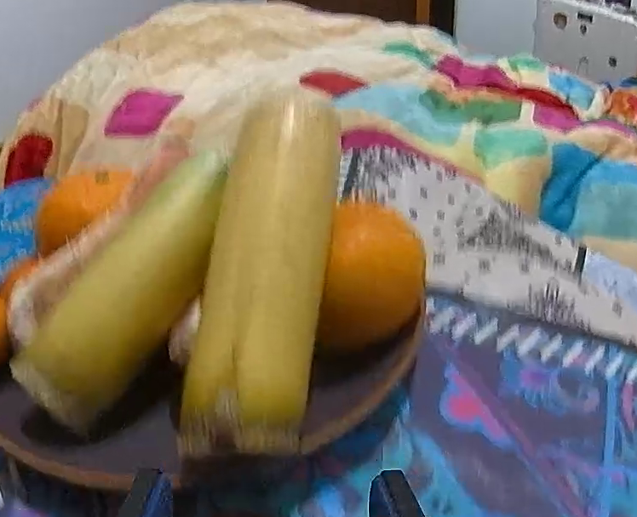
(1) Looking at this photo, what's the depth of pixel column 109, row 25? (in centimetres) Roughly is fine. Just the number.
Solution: 169
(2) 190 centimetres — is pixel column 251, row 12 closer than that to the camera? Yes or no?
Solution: Yes
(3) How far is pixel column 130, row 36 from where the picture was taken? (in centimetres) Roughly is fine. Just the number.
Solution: 74
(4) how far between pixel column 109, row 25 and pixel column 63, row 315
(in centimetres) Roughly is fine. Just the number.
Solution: 189
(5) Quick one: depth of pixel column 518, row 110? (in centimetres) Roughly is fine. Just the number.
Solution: 60
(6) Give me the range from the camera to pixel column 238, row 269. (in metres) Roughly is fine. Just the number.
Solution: 0.14
